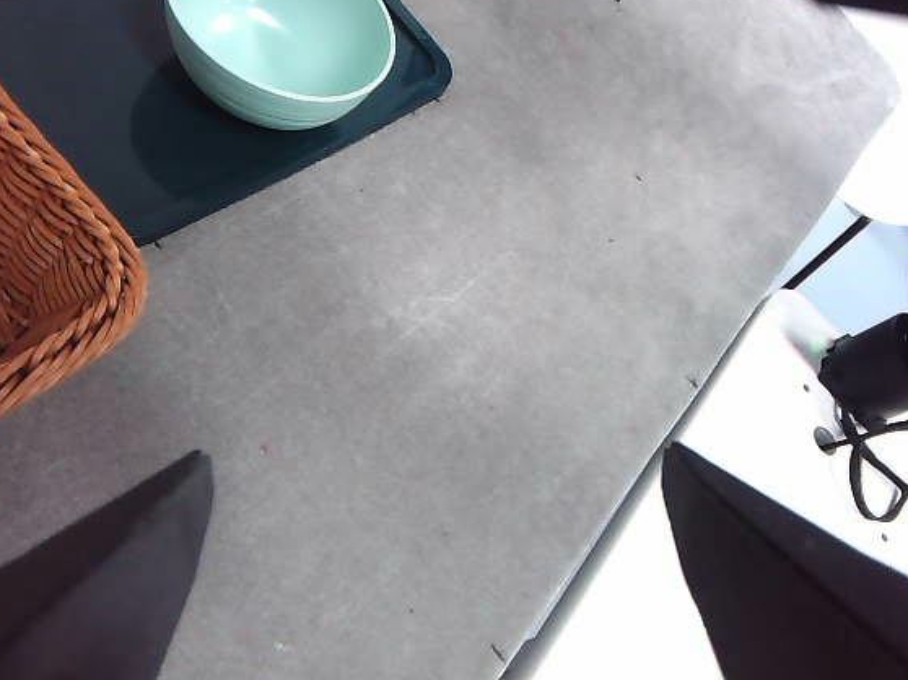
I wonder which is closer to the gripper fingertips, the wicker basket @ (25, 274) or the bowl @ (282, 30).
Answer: the wicker basket
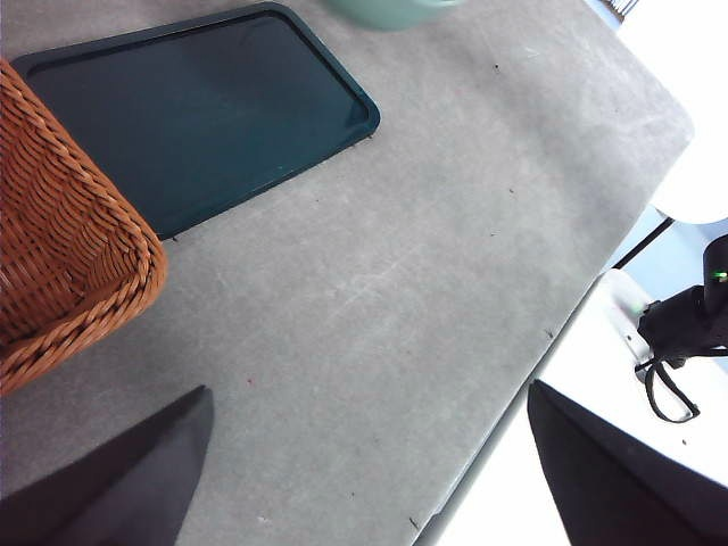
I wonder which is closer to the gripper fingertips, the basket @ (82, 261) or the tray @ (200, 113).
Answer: the basket
